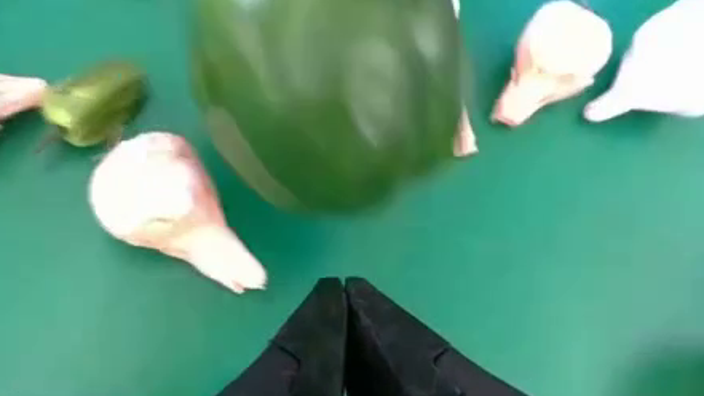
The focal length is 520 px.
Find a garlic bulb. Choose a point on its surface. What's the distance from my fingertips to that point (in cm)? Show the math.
Where the fingertips would meet: at (327, 303), depth ≈ 11.0 cm
Garlic bulb: at (687, 61), depth ≈ 24.4 cm
Forward = object depth - fingertip depth = 24.4 - 11.0 = 13.4 cm
Right of the fingertips ≈ 18.5 cm
Down from the fingertips ≈ -9.1 cm
Straight-line distance = √(forward² + right² + down²) = √(13.4² + 18.5² + (-9.1)²) = 24.6 cm
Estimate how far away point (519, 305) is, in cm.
22.4
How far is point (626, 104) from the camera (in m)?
0.260
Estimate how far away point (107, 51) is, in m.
0.222
